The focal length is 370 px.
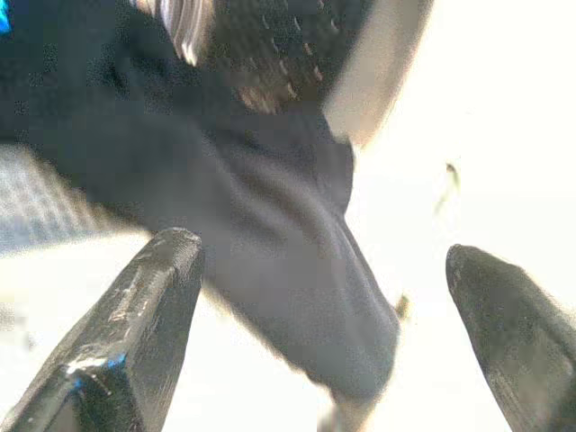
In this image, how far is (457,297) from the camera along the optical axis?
0.097 m

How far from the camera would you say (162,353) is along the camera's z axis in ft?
0.222

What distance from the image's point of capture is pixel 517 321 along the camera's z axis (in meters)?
0.071

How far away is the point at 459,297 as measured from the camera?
0.095 m

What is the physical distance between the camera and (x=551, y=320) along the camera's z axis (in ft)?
0.209

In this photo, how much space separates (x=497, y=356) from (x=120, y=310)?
3.02 inches

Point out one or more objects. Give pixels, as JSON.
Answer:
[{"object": "black garment", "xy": [271, 244]}]

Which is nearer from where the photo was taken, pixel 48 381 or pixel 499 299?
pixel 48 381

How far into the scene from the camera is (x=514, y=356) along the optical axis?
7.2cm

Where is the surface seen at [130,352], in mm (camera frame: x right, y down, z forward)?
(-25, 21, 57)

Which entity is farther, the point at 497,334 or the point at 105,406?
the point at 497,334

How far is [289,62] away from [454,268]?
0.383 metres

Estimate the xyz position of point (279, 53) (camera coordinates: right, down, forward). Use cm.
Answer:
(-1.6, -19.4, 43.9)

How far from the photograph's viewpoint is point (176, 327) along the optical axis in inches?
2.96

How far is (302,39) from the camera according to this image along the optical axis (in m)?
0.403

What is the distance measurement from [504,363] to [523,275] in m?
0.019
